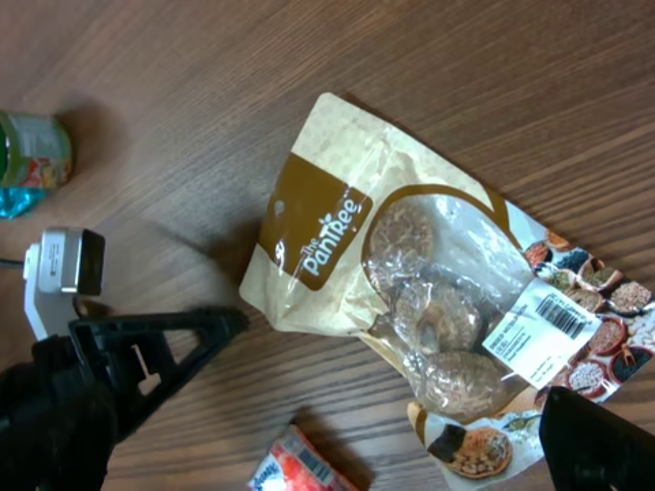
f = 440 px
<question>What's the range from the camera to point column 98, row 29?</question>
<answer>~377 mm.</answer>
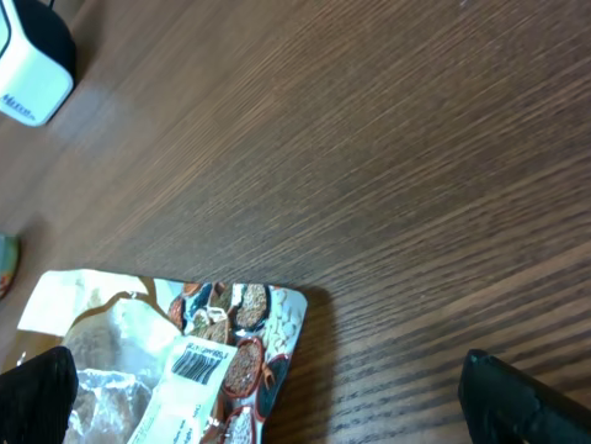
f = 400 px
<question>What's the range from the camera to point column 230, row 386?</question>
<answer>~146 mm.</answer>
